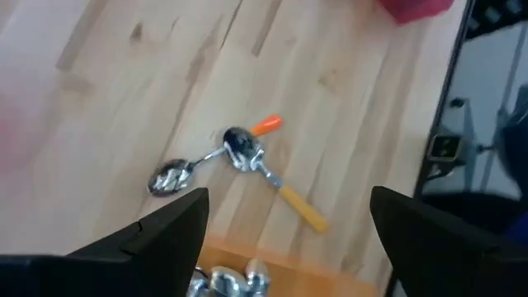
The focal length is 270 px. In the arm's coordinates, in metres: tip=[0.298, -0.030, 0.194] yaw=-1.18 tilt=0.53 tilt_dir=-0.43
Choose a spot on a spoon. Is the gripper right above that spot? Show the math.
Spoon: pixel (242, 145)
Spot straight below the gripper: (203, 168)
Gap right in the image ≈ 0.040 m
Gap up in the image ≈ 0.026 m
Image right, in the arm's axes = (cos(yaw), sin(yaw)) = (cos(-1.18), sin(-1.18)) = (0.381, -0.925)
Image up, in the arm's axes = (-sin(yaw), cos(yaw)) = (0.925, 0.381)
Move = gap right × image right + gap up × image up = 0.040 × (0.381, -0.925) + 0.026 × (0.925, 0.381) = (0.039, -0.027) m
Target = tip + move = (0.298, -0.030) + (0.039, -0.027) = (0.337, -0.057) m
Distance to move = √(0.039² + (-0.027)²) = 0.047 m
Lined up (within 0.02 m)? 0.047 ≥ 0.02, so no
